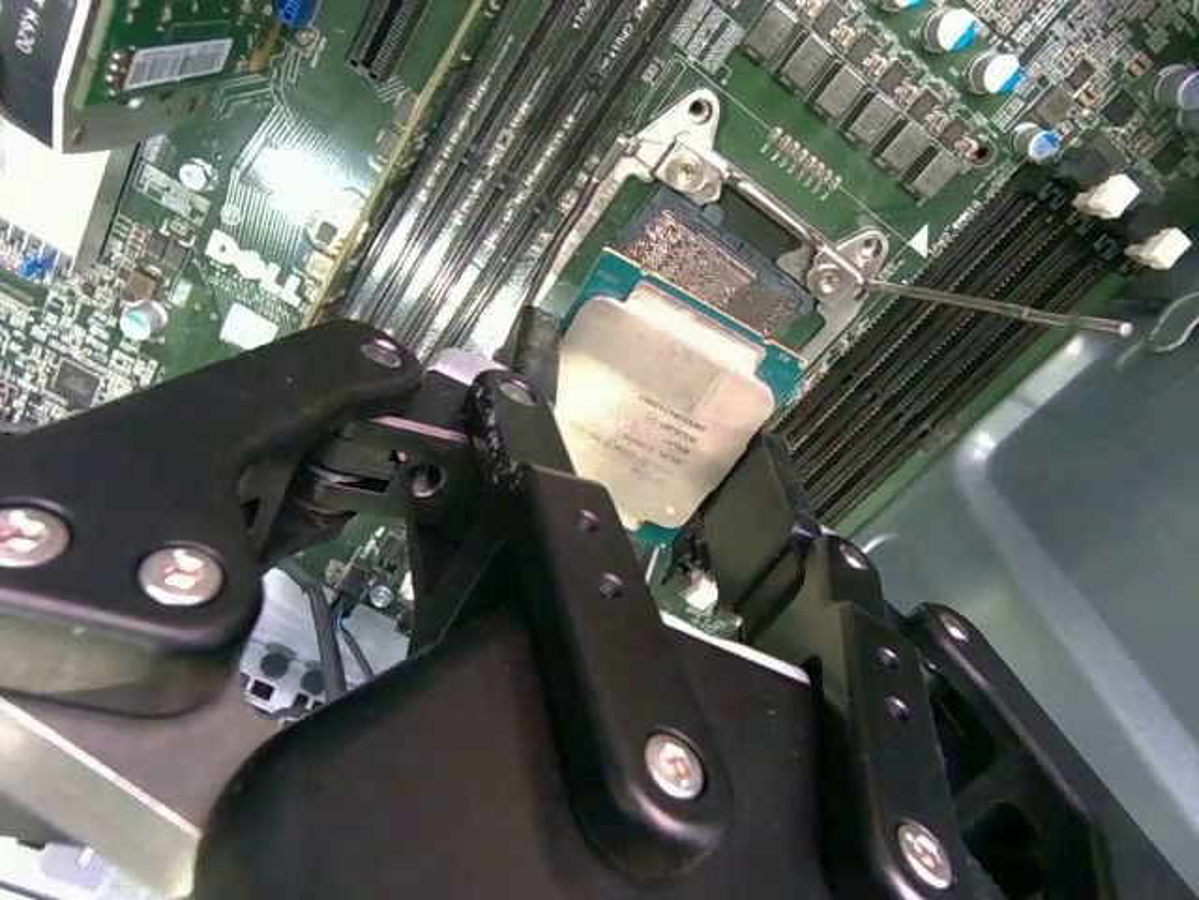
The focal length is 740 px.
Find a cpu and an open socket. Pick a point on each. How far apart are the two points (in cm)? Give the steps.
Cpu: at (666, 419), depth ≈ 14.4 cm
Open socket: at (722, 254), depth ≈ 19.0 cm
Gap across the image ≈ 4.8 cm
Depth gap = 19.0 - 14.4 = 4.6 cm
Total distance = √(gap across the image² + depth gap²) = √(4.8² + 4.6²) = 6.6 cm
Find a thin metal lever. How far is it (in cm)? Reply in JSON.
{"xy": [993, 306], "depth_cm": 15.0}
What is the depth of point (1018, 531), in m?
0.19
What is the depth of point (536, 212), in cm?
18.7
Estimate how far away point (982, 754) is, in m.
0.10
